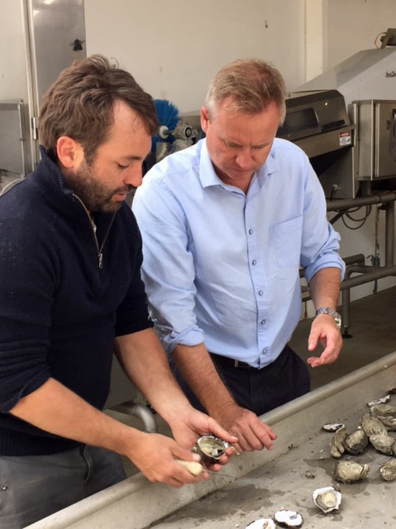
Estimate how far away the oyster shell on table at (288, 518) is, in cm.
104.0
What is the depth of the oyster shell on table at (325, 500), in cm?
109.0
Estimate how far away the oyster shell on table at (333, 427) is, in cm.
139.5
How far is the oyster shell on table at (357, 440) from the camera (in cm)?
128.1
